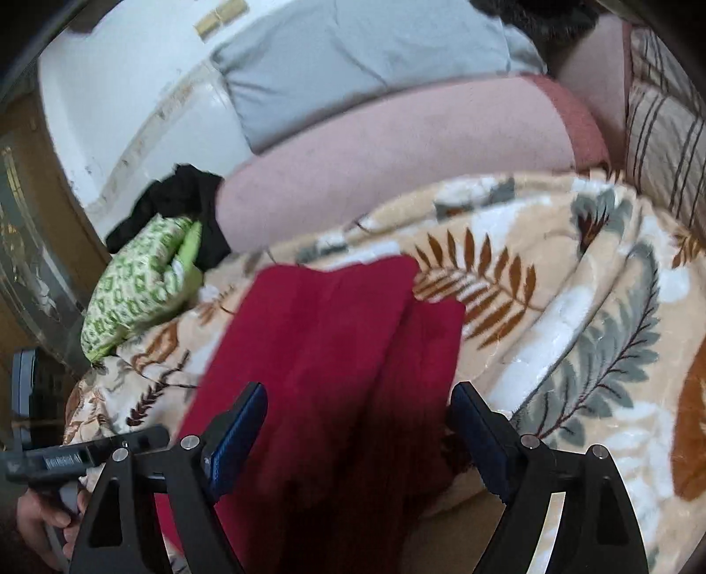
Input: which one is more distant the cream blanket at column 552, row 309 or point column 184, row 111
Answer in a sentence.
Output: Of the cream blanket at column 552, row 309 and point column 184, row 111, the one farther from the camera is point column 184, row 111.
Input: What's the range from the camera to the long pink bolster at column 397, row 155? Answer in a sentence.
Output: The distance between the lens and the long pink bolster at column 397, row 155 is 33.6 cm.
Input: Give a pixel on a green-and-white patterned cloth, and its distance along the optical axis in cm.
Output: column 137, row 292, 41.2 cm
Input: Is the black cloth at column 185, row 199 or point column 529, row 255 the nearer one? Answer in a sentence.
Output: In this photo, of the black cloth at column 185, row 199 and point column 529, row 255, the one closer to the camera is point column 529, row 255.
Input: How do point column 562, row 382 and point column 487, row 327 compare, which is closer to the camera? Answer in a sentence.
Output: Out of point column 562, row 382 and point column 487, row 327, closest to the camera is point column 562, row 382.
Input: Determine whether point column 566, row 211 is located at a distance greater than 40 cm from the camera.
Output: nope
